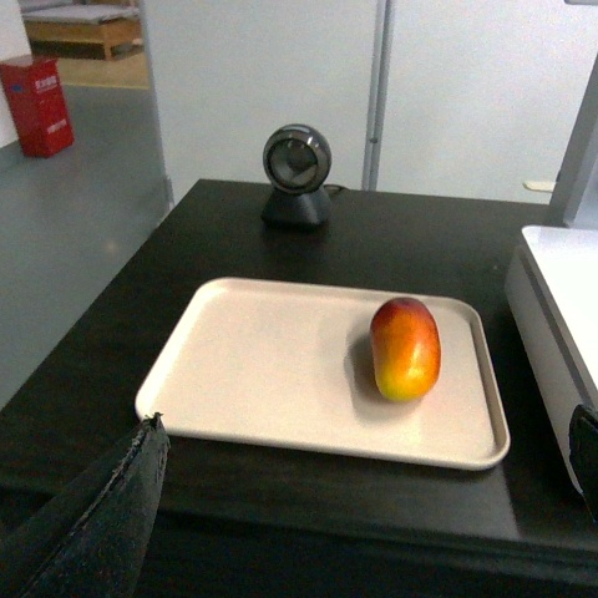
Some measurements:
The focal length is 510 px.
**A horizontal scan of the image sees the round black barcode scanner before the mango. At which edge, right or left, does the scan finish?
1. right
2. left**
1

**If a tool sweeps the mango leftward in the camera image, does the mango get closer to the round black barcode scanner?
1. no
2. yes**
2

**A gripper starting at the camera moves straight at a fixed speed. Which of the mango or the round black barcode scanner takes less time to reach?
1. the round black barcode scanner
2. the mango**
2

